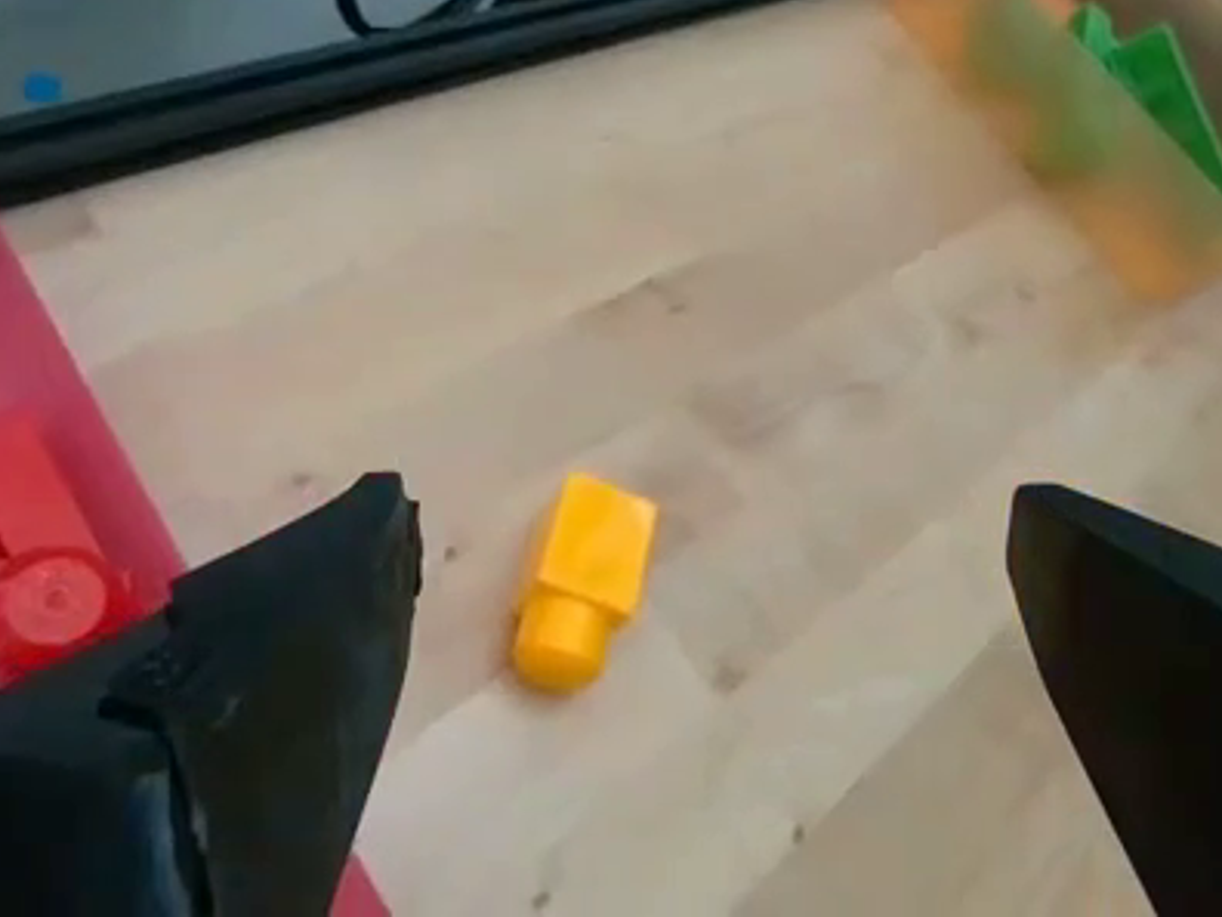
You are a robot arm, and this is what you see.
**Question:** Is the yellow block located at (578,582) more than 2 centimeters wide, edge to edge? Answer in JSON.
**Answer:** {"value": true}

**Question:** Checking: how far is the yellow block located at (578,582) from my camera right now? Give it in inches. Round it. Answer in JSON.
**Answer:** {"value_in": 12}

